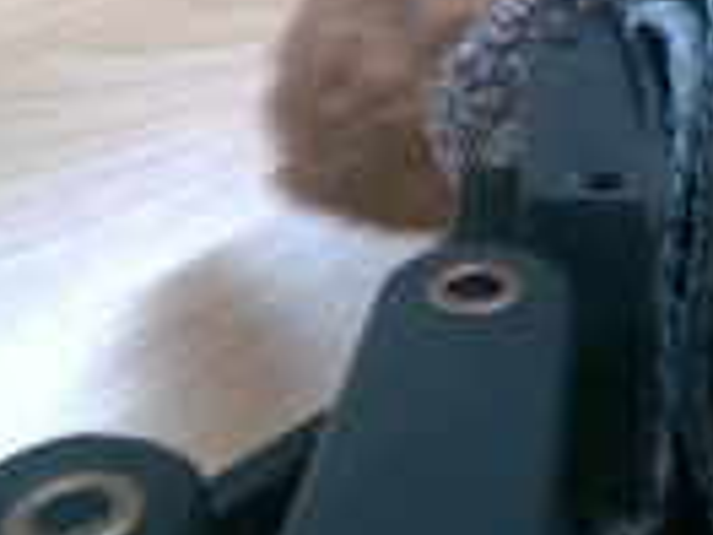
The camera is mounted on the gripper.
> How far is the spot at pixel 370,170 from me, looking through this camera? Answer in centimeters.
21.1 cm
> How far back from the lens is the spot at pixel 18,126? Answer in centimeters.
24.7 cm
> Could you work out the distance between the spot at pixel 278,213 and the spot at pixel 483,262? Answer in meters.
0.179 m
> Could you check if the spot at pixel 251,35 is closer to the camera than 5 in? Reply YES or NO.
NO
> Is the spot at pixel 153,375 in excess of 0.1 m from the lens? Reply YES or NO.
YES
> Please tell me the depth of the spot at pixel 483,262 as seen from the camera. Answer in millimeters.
79 mm
